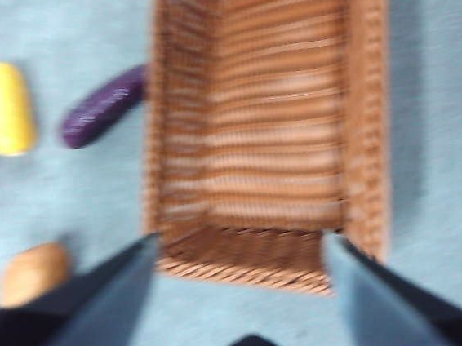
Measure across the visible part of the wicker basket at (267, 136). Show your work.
Actual size ~ 18.2 cm
Edge pixels: (147, 134), (386, 134)
Size in pixels = 386 - 147 = 239 px
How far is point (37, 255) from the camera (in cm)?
38.2
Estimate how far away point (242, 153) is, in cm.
33.4
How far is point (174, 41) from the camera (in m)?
0.313
